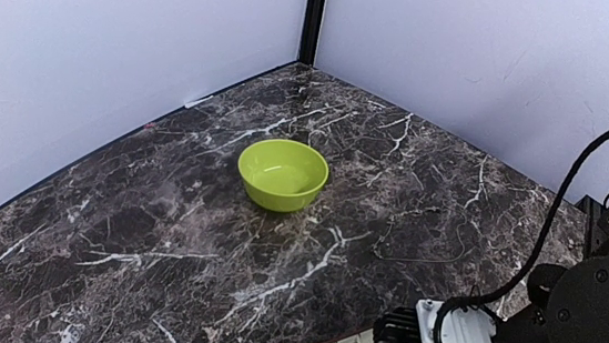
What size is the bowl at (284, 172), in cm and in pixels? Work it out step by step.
Physical size ≈ 11.0 cm
Edge pixels: (241, 175), (327, 175)
Apparent size = 327 - 241 = 86 px
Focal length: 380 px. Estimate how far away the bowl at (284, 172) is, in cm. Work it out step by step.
Depth = focal length · physical size / apparent size = 380 · 11.0 / 86 = 48.6 cm
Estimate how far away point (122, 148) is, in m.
0.538
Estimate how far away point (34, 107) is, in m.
0.421
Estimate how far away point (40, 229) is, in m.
0.405
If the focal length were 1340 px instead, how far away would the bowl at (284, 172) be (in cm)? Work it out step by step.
Depth = focal length · physical size / apparent size = 1340 · 11.0 / 86 = 171.4 cm
